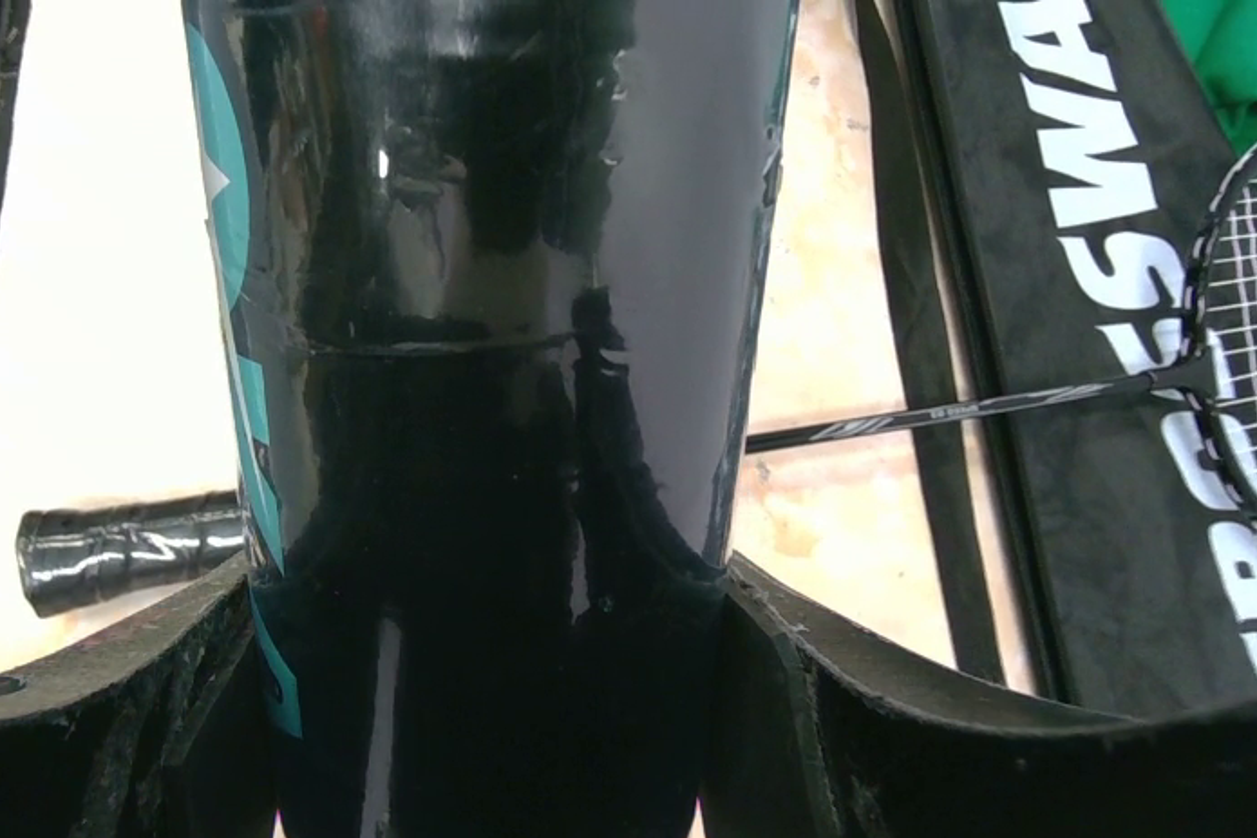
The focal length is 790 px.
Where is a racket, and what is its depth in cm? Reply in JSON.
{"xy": [1232, 288], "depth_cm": 32.9}
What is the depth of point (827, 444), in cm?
29.8
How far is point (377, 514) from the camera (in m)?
0.08
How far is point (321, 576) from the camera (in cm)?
8.2
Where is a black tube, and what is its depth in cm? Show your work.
Position in the image: (118, 551)
Opposite edges: (126, 505), (135, 590)
Apparent size = √((135 − 126)² + (590 − 505)²) = 85 px
Actual size ≈ 2.4 cm
Distance from the camera = focal length × actual size / apparent size = 790 × 2.4 / 85 = 22.3 cm
